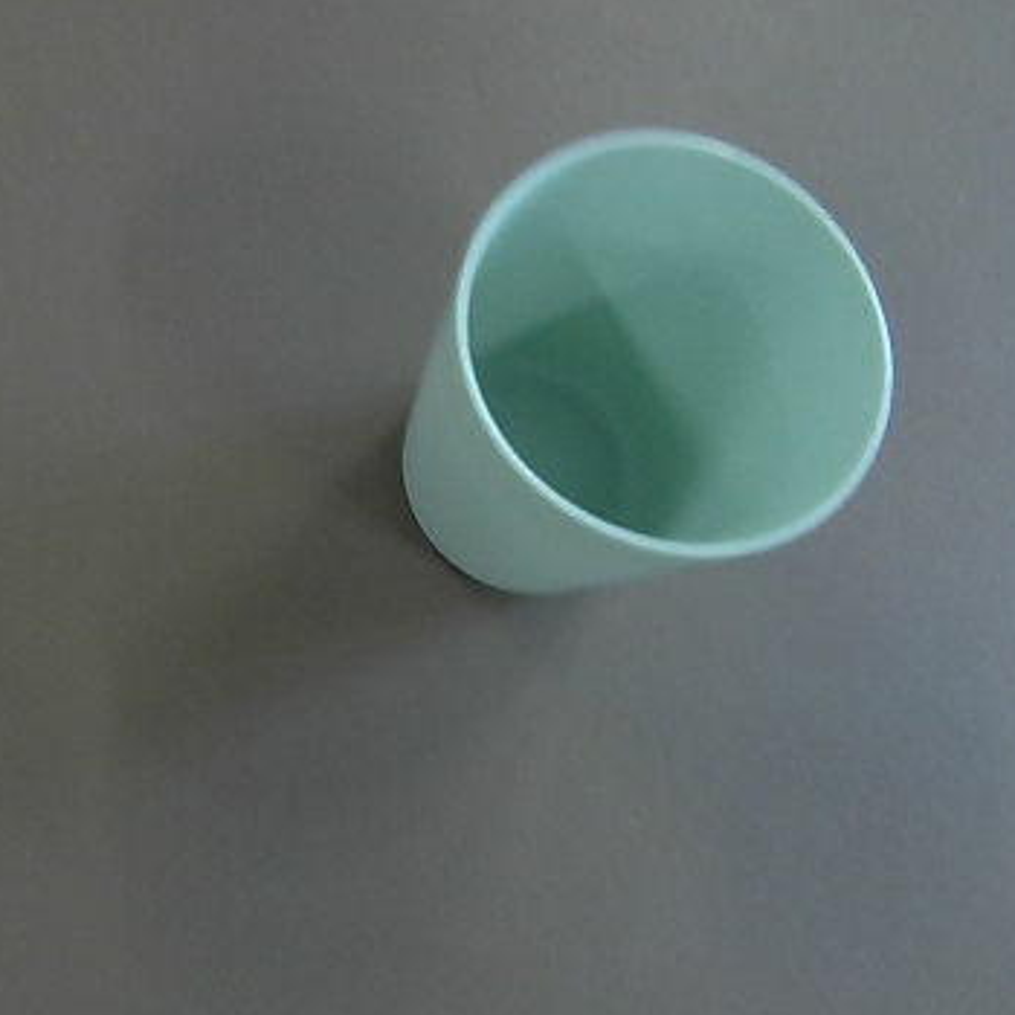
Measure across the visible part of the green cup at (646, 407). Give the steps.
True span ≈ 7.5 cm
Edge pixels: (592, 137), (678, 566)
Span in the image = √((678 - 592)² + (566 - 137)²) = 438 px
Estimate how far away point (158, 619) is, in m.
0.274
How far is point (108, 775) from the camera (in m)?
0.266
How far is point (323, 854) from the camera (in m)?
0.274
